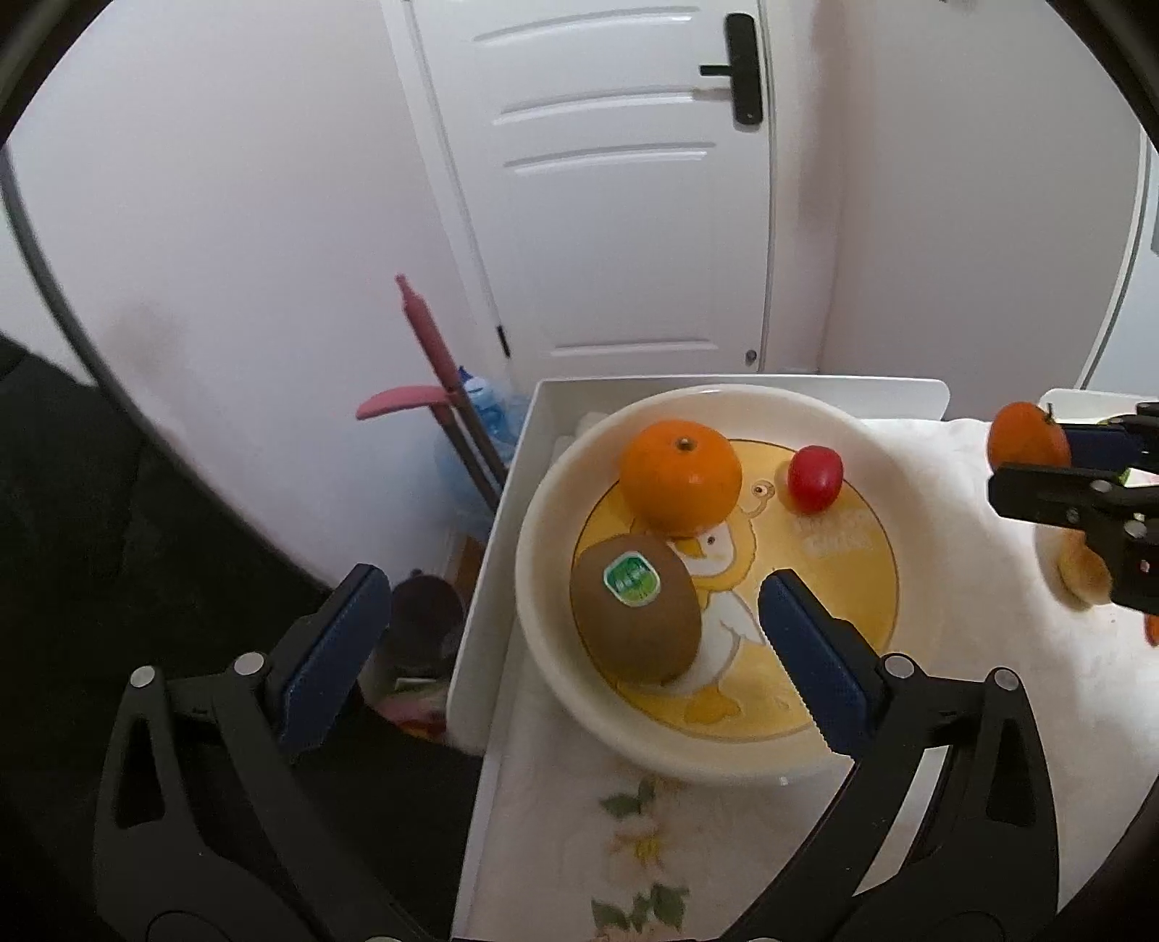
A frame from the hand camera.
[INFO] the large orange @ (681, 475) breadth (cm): 5.4
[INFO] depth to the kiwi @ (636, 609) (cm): 15.0
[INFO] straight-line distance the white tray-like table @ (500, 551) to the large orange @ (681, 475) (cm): 8.4
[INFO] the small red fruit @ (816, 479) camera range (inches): 7.6
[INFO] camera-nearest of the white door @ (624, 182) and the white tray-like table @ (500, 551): white tray-like table
